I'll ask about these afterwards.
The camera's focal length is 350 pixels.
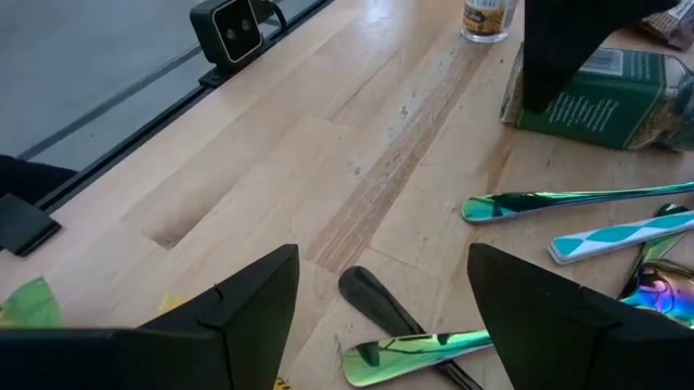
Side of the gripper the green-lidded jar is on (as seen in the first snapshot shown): right
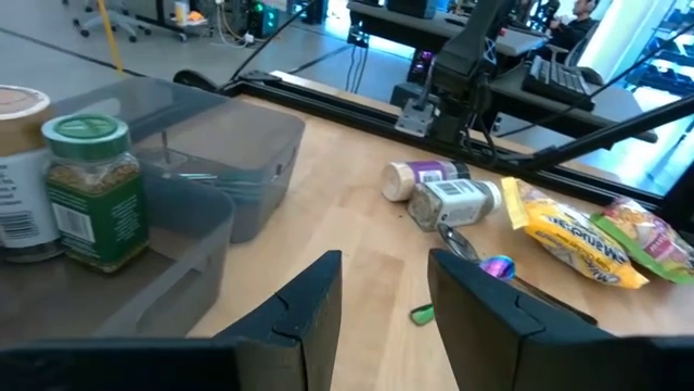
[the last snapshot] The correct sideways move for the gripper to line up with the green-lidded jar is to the left.
